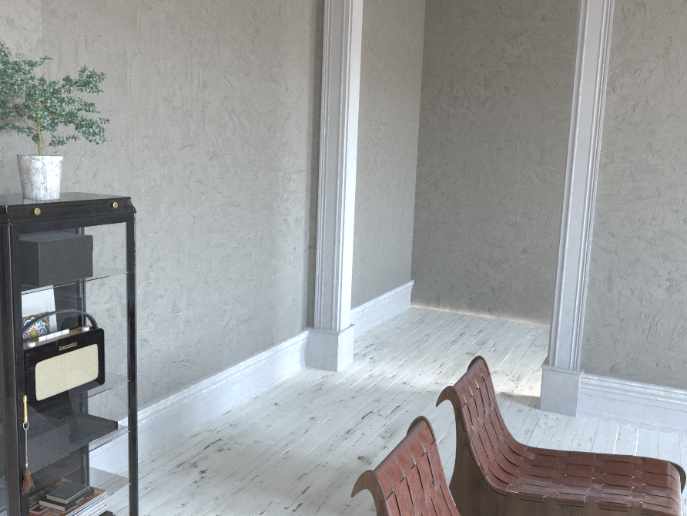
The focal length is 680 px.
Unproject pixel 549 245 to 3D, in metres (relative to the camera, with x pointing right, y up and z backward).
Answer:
(2.04, 0.12, -6.70)

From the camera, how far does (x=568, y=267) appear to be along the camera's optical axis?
4355 mm

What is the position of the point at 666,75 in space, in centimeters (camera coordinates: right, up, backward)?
(191, 108, -399)

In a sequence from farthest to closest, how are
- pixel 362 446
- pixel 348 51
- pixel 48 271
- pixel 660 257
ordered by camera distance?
pixel 348 51, pixel 660 257, pixel 362 446, pixel 48 271

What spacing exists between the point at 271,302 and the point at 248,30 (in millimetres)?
1793

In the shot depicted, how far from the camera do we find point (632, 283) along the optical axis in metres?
4.22

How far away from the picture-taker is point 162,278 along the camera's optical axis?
3684 millimetres

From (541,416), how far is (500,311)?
265cm

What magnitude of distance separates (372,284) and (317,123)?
6.28ft

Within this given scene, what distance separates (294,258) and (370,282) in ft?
5.03

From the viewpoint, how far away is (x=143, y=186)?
347 centimetres

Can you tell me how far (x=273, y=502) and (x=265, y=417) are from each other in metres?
1.03

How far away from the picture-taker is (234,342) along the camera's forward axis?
172 inches

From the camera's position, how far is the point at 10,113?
225 cm

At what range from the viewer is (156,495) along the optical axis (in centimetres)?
329

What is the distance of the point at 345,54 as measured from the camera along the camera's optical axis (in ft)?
15.8

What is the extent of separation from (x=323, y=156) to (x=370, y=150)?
1128mm

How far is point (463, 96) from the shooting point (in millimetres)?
6874

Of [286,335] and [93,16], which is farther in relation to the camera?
[286,335]

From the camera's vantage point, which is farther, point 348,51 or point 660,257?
point 348,51

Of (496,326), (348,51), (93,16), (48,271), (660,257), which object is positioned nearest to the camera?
(48,271)

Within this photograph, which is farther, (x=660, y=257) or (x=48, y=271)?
(x=660, y=257)

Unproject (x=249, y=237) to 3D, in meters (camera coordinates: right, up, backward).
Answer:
(-0.60, 0.13, -4.41)
